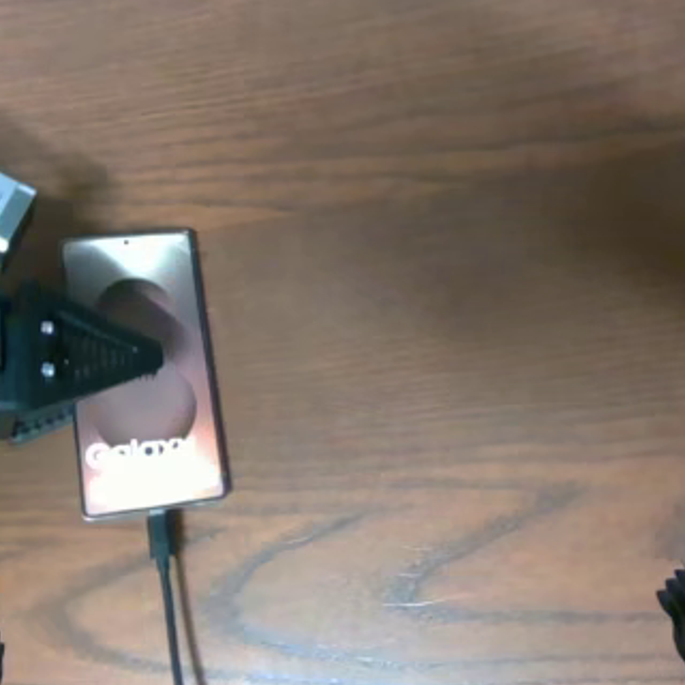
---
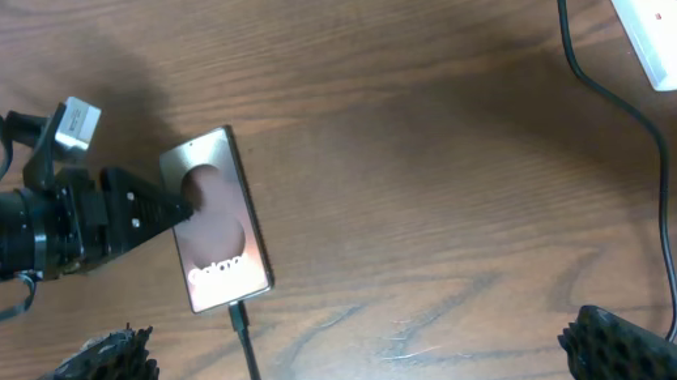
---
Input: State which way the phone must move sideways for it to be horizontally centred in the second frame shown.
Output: right
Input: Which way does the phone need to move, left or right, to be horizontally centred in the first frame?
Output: right
